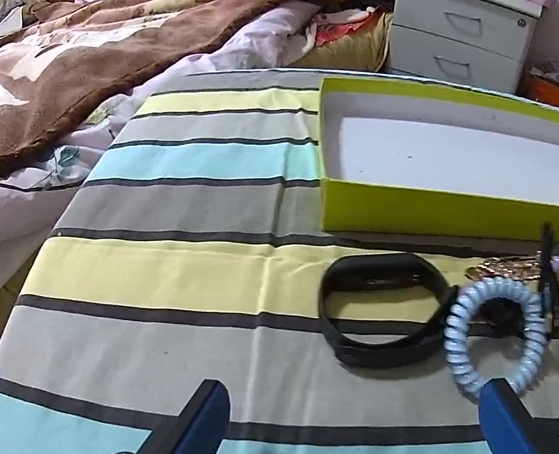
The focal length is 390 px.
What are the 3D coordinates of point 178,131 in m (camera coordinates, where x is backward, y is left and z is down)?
(-0.302, 0.084, -0.078)

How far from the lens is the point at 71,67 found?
578 mm

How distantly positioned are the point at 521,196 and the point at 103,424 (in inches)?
11.04

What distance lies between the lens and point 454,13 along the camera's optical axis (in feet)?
2.711

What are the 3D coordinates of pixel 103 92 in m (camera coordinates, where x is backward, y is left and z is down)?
(-0.491, 0.257, -0.196)

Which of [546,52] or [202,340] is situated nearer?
[202,340]

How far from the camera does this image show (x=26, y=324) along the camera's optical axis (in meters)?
0.172

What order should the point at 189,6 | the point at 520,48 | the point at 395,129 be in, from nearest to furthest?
1. the point at 395,129
2. the point at 520,48
3. the point at 189,6

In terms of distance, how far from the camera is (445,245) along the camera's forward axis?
0.653 feet

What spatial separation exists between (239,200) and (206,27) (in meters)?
0.693

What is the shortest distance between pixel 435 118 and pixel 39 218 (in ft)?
1.462

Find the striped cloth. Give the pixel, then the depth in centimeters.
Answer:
[258,252], 20.0 centimeters

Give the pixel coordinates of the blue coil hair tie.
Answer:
(496, 336)

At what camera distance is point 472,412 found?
0.129 m

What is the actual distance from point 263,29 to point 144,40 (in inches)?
11.13

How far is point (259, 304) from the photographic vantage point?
0.175 meters

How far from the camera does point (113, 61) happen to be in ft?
1.910

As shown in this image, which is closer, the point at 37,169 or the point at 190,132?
the point at 190,132

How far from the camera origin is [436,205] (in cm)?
18.7

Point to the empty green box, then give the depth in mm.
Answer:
[484,217], 189 mm
